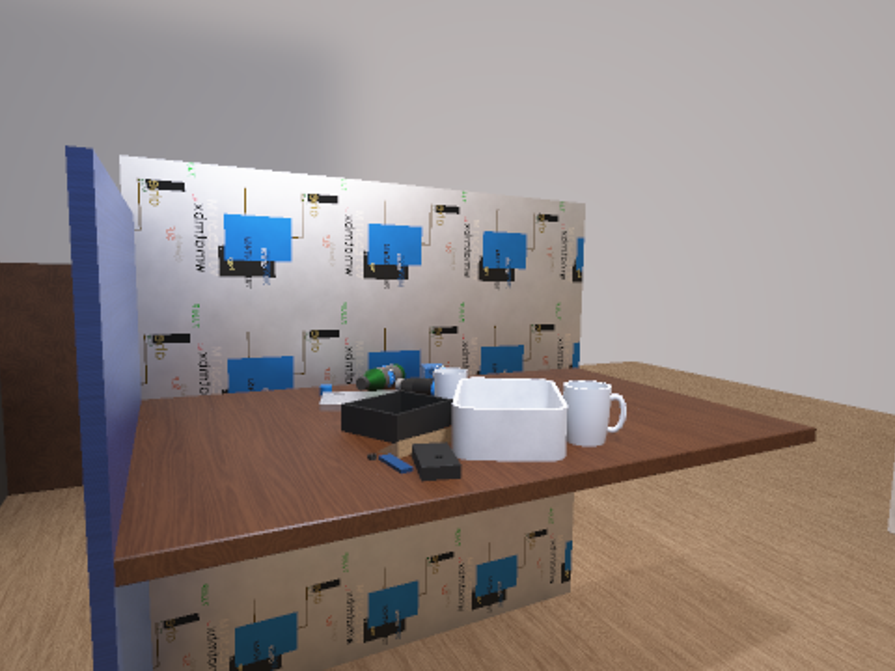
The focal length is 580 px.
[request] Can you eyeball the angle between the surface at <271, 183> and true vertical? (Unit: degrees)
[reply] 0
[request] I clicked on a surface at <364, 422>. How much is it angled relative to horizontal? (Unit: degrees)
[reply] 90
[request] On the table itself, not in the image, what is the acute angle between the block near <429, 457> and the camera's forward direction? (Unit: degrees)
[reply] 10
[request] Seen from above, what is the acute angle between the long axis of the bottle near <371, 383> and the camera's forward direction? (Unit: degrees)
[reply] 30
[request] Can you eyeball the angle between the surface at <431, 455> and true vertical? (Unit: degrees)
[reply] 90
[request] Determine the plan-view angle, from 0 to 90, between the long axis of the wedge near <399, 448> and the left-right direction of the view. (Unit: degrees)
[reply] 46
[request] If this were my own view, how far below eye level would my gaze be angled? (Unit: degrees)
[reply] 6
